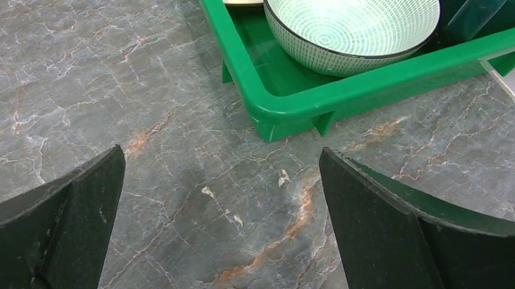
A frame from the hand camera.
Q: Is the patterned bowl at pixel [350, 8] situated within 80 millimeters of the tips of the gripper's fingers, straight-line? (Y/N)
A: N
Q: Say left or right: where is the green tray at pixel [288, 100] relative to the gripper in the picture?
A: right
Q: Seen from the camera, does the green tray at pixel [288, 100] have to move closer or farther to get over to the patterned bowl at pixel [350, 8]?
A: farther
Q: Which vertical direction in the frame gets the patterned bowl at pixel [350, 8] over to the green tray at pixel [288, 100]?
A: down
